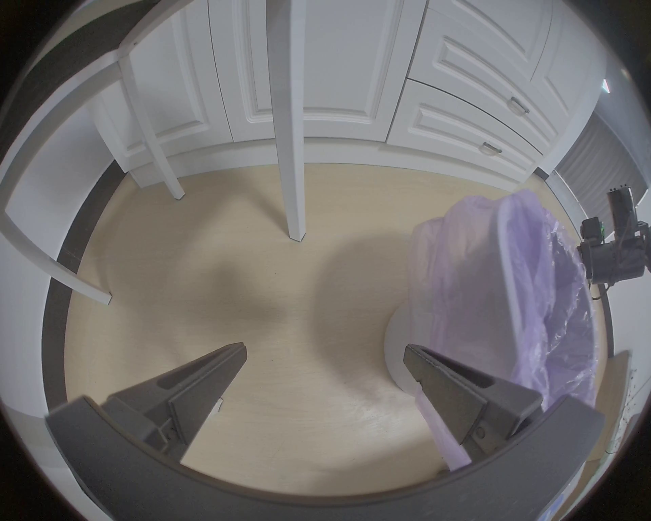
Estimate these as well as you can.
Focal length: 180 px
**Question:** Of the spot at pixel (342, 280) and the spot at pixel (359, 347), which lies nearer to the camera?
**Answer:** spot at pixel (359, 347)

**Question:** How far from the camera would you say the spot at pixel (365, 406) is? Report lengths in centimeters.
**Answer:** 22.0

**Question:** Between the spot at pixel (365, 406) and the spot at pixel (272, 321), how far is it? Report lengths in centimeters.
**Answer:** 20.1

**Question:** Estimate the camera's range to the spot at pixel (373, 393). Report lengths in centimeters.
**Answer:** 23.0

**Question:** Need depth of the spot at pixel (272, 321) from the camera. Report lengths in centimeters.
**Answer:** 27.1

